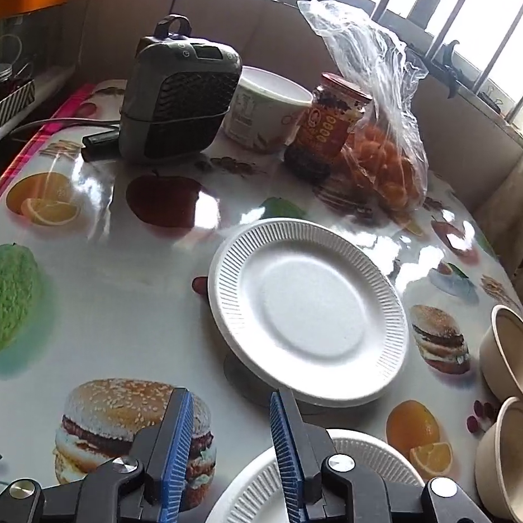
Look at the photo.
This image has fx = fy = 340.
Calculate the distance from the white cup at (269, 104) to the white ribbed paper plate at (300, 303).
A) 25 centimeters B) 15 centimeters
A) 25 centimeters

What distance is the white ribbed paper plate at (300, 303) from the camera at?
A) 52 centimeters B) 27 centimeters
B) 27 centimeters

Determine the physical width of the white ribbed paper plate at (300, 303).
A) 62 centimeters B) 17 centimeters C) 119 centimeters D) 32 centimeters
B) 17 centimeters

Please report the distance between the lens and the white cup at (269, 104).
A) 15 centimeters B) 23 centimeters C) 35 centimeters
C) 35 centimeters

